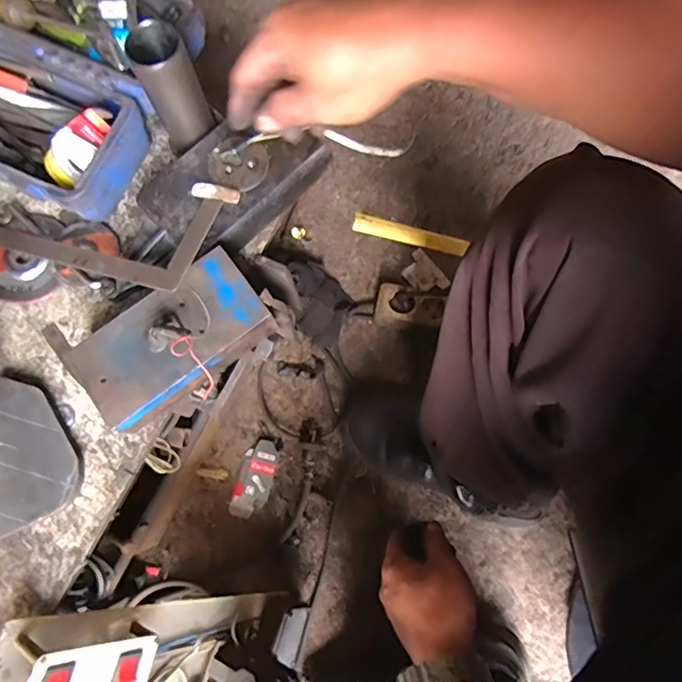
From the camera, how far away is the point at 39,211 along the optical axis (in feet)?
1.773

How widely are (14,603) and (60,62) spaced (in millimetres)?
480

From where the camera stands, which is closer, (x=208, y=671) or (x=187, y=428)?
(x=208, y=671)

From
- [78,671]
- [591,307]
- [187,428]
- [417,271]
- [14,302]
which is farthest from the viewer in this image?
[417,271]

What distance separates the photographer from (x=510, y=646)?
666 mm

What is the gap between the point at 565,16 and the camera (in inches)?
10.84

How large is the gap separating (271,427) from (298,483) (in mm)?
89

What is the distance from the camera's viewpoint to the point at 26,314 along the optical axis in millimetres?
519

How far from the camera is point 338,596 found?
0.726 metres

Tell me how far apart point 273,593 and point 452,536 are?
0.824 ft

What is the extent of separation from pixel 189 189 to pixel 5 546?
0.352 m

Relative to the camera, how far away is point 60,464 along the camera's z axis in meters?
0.472

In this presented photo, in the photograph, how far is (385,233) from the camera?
2.290ft

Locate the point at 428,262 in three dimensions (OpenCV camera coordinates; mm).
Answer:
(136, -122, 836)

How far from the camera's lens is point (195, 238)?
1.592 feet

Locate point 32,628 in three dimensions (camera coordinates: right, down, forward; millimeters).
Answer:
(-249, 231, 435)

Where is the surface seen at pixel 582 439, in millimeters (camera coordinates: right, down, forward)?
(153, 63, 343)

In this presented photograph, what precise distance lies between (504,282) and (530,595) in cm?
54.0

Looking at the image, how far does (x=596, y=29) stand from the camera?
0.891 feet

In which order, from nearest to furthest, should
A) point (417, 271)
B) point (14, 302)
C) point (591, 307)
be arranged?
1. point (591, 307)
2. point (14, 302)
3. point (417, 271)

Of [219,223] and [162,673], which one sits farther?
[162,673]

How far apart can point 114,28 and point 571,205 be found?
44.5cm

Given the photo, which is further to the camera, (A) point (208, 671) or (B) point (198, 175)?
(A) point (208, 671)
